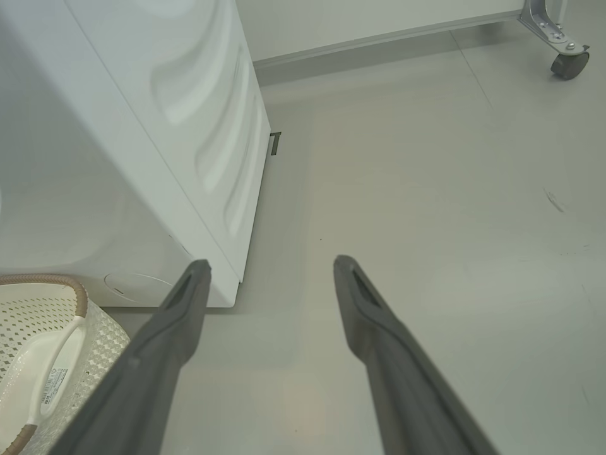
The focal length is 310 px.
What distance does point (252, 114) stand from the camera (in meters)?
0.587

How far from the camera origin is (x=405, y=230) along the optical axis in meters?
0.506

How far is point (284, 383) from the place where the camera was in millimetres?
391

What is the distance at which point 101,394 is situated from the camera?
0.193ft

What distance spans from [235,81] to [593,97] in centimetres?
66.5

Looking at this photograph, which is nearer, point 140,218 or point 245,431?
point 140,218

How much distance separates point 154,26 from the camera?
283mm

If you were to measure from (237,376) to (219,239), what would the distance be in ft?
0.599

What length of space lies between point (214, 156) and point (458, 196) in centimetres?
39.1

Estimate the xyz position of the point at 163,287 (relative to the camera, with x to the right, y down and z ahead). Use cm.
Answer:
(-18.4, 7.9, 39.6)

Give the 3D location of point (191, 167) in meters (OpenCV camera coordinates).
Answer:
(-0.126, -0.068, 0.344)

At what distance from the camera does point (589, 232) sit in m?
0.449

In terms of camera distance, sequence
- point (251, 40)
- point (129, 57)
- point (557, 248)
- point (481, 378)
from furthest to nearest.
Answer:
point (251, 40), point (557, 248), point (481, 378), point (129, 57)

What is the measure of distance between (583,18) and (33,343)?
138.8cm

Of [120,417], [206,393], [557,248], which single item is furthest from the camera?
[557,248]

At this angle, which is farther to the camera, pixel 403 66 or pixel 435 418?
pixel 403 66

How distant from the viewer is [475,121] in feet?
2.067

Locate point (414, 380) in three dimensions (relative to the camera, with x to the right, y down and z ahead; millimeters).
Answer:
(25, 34, 71)

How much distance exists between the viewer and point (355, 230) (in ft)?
1.712

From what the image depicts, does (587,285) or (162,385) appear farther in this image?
(587,285)

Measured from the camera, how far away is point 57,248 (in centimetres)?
32.9

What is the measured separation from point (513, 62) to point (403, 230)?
1.752 ft

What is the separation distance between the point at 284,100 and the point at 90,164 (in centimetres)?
66.3
